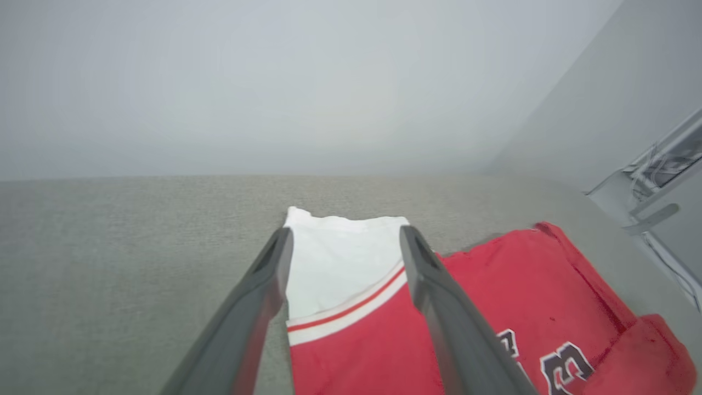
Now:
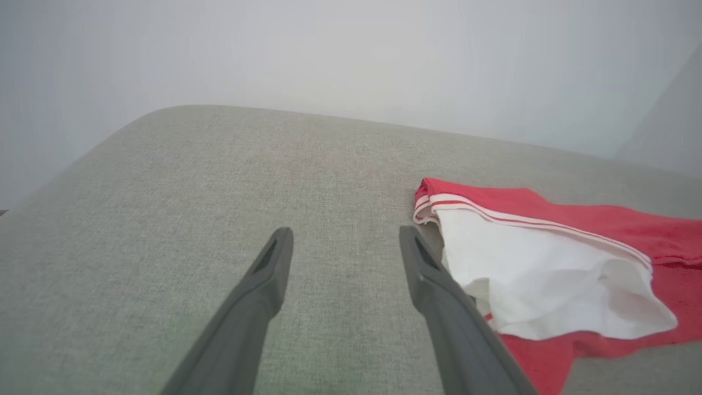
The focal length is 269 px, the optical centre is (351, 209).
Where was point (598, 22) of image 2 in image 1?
[495, 48]
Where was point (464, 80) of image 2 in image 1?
[354, 108]
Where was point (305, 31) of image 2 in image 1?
[101, 41]
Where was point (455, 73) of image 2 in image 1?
[343, 100]
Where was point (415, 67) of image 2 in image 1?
[291, 93]
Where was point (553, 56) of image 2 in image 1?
[448, 83]
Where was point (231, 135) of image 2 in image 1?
out of view
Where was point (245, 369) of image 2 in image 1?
on the gripper
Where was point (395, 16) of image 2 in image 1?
[254, 25]
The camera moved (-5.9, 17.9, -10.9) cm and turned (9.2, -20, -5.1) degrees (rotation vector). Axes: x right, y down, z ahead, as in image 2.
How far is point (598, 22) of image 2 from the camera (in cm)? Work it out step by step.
Same point in image 1: (495, 48)
Lens distortion: too large to triangulate
Depth by eye ≈ 47.7 cm
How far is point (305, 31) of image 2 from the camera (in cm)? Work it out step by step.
Same point in image 1: (101, 41)
Lens distortion: too large to triangulate
Depth by eye ≈ 48.9 cm
